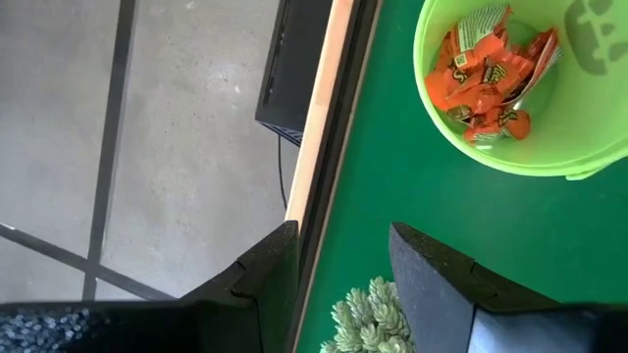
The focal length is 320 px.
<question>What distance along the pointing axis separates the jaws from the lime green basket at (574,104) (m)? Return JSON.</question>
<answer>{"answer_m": 0.142}</answer>
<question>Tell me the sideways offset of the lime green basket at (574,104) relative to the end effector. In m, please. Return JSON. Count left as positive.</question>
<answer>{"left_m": -0.180}</answer>
